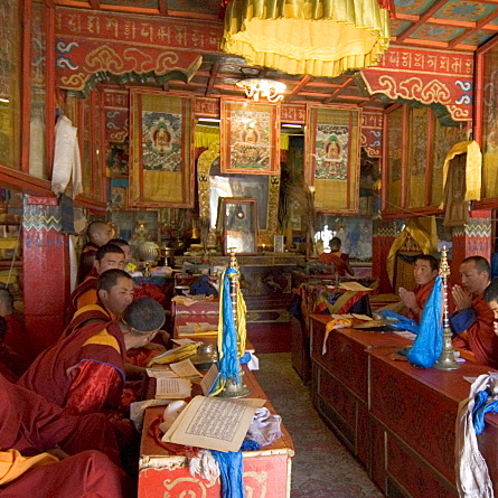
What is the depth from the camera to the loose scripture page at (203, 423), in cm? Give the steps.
Opposite edges: (162, 441), (255, 409)
Actual span across the line of sight ≈ 41.1 cm
Apparent span = sqrt((255 - 162)^2 + (441 - 409)^2) = 98 px
Focal length ≈ 610 px
Distance = focal length * actual span / apparent span = 610 * 41.1 / 98 = 255.8 cm
